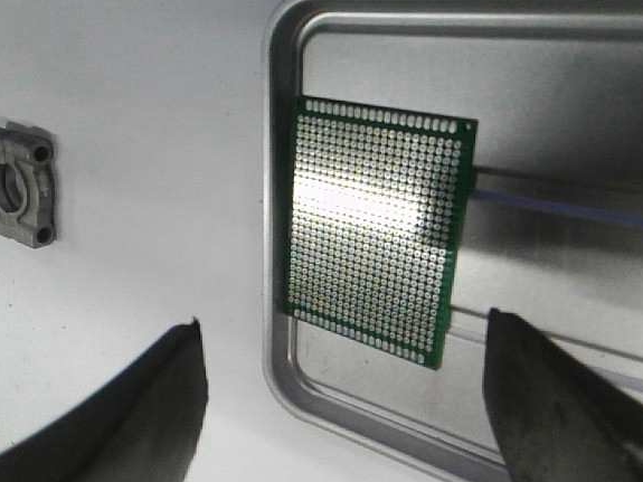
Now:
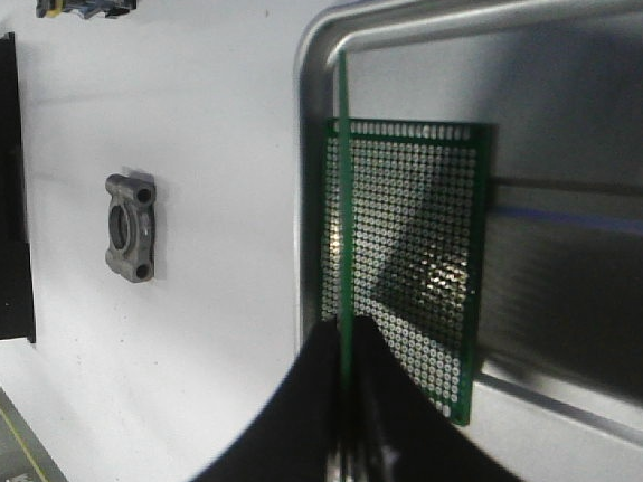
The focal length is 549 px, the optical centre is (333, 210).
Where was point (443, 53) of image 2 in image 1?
[431, 48]
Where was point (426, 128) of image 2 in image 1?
[411, 117]
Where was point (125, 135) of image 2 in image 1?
[0, 80]
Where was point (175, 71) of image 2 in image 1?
[76, 14]
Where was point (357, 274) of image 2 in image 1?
[331, 245]
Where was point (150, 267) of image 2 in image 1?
[51, 230]
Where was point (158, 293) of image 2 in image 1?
[63, 256]
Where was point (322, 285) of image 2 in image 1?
[290, 254]
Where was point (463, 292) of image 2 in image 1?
[442, 262]
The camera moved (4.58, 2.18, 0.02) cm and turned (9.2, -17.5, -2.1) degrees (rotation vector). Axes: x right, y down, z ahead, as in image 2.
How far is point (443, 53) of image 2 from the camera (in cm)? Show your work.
Match in image 1: (431, 48)
Lens distortion: small
With the camera's turn undone = (431, 48) rotated by (-9.2, 17.5, 2.1) degrees = (618, 136)
Shift in x = 618 - 443 = 175 px
Pixels from centre = 618 - 333 = 285 px
Depth = (focal length * move right - pixels from centre * move ahead) / shift = (549 * 4.58 - 285 * 0.02) / 175 = (2514.42 - 5.7) / 175 = 2508.72 / 175 = 14.3 cm
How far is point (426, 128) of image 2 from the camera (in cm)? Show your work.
Match in image 1: (411, 117)
Lens distortion: small
With the camera's turn undone = (411, 117) rotated by (-9.2, 17.5, 2.1) degrees = (596, 208)
Shift in x = 596 - 426 = 170 px
Pixels from centre = 596 - 333 = 263 px
Depth = (focal length * move right - pixels from centre * move ahead) / shift = (549 * 4.58 - 263 * 0.02) / 170 = (2514.42 - 5.26) / 170 = 2509.16 / 170 = 14.8 cm
